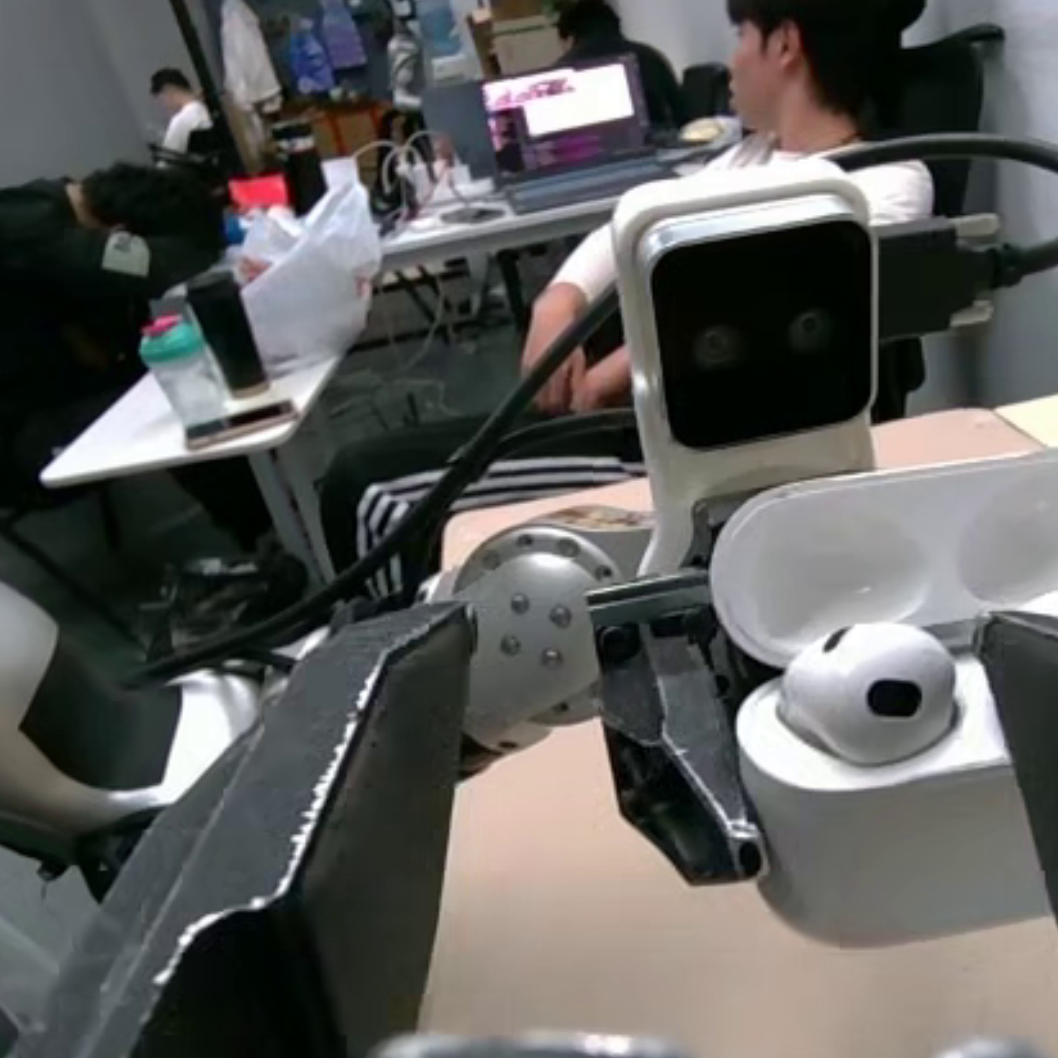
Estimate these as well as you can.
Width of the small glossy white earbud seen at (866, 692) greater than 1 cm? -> Yep.
